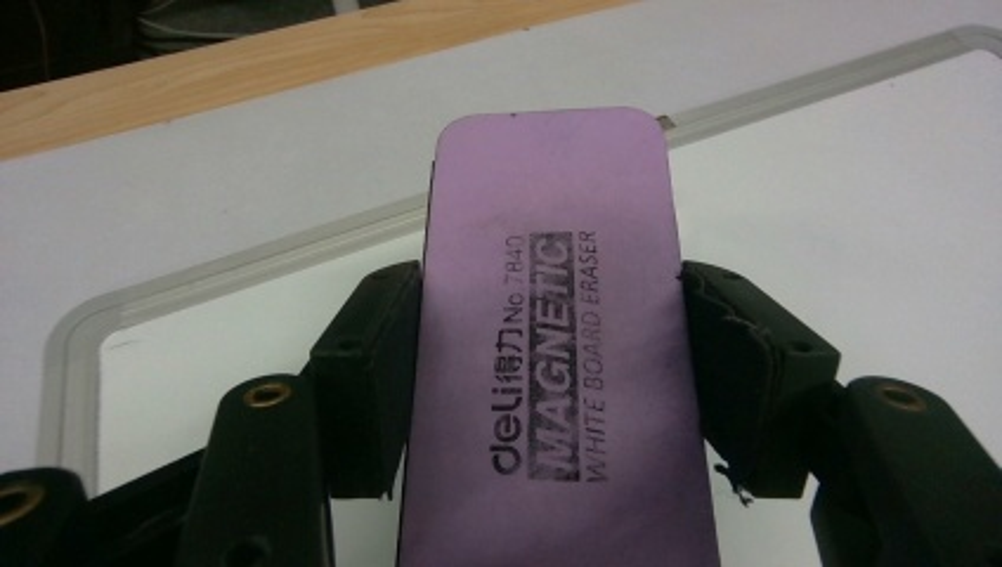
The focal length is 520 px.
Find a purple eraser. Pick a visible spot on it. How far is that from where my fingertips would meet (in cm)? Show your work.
Where the fingertips would meet: at (544, 318), depth ≈ 11.4 cm
Purple eraser: at (558, 478), depth ≈ 7.7 cm
Forward = object depth - fingertip depth = 7.7 - 11.4 = -3.7 cm
Right of the fingertips ≈ -0.1 cm
Down from the fingertips ≈ 2.2 cm
Total distance = √(forward² + right² + down²) = √((-3.7)² + (-0.1)² + 2.2²) = 4.3 cm
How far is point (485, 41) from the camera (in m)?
0.29
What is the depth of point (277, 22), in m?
1.41
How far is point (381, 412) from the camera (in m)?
0.07
